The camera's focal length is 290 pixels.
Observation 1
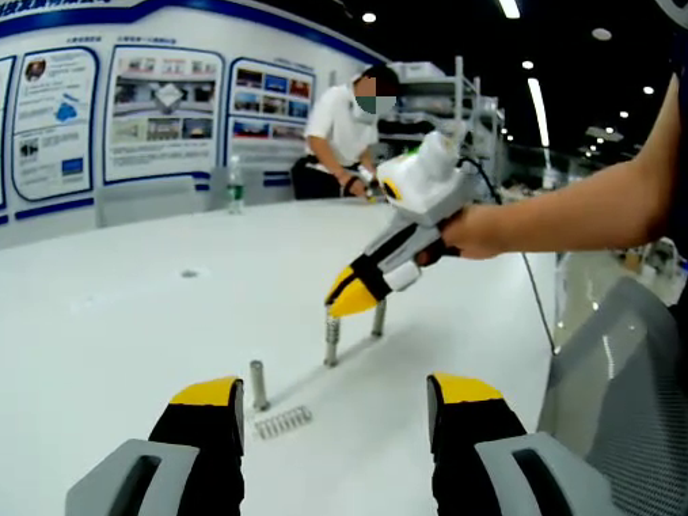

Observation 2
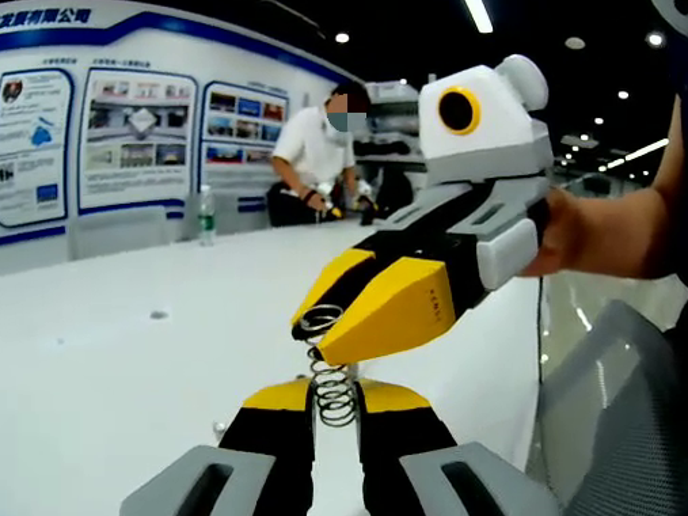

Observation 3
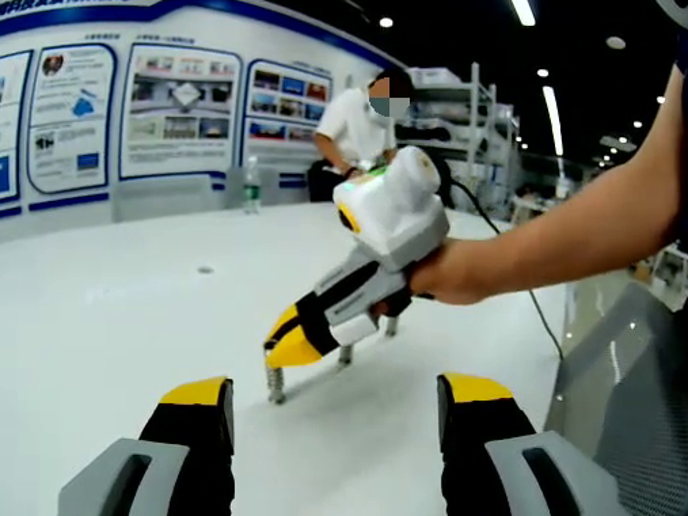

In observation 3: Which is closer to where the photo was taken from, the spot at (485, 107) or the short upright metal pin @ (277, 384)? The short upright metal pin @ (277, 384).
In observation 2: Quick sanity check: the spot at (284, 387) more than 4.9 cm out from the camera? Yes.
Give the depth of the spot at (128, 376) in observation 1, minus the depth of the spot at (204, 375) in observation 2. -9 cm.
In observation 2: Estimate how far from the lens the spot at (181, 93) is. ~176 cm.
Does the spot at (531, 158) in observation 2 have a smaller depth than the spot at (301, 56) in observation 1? Yes.
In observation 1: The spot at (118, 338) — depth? ~29 cm.
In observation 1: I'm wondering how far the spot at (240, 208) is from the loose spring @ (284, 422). ~95 cm.
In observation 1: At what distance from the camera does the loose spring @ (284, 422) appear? ~23 cm.
